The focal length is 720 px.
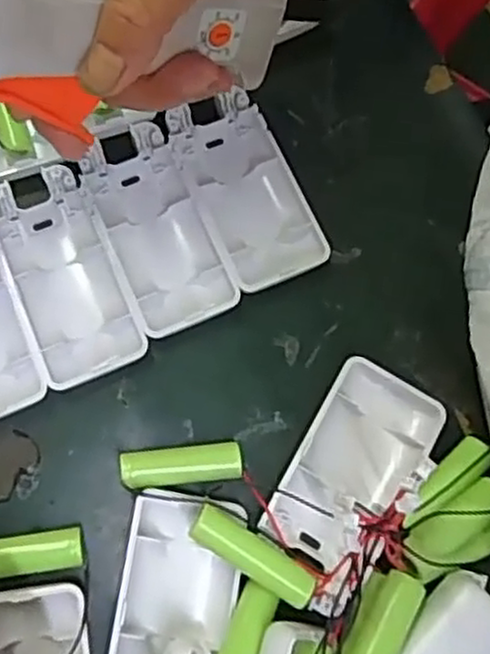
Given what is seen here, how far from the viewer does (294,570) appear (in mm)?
289

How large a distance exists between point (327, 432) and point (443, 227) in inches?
4.37

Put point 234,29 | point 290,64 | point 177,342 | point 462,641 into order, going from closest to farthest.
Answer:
point 234,29 → point 462,641 → point 177,342 → point 290,64

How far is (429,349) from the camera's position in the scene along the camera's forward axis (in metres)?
0.337

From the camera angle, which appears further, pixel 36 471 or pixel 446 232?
pixel 446 232

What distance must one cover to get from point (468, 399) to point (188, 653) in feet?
0.515

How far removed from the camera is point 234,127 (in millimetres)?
338

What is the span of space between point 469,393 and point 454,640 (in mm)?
98

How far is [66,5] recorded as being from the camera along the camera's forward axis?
8.61 inches

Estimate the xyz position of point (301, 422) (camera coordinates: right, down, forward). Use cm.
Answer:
(2.3, 4.0, 32.4)

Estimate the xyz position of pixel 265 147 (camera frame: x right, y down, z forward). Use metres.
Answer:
(0.010, -0.086, 0.339)

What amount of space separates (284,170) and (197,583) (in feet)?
0.592

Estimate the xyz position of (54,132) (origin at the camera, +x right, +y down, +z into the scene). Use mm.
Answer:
(-73, -75, 263)

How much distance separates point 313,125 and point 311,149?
14mm

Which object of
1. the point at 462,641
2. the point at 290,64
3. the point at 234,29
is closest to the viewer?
the point at 234,29

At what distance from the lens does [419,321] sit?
0.339 meters

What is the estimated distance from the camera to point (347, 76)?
0.358 meters

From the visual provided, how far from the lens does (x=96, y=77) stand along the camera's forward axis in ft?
0.758

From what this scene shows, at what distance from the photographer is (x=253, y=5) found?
256 millimetres

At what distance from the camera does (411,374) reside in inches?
13.11

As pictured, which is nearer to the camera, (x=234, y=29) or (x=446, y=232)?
(x=234, y=29)

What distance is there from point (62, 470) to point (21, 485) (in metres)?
0.018
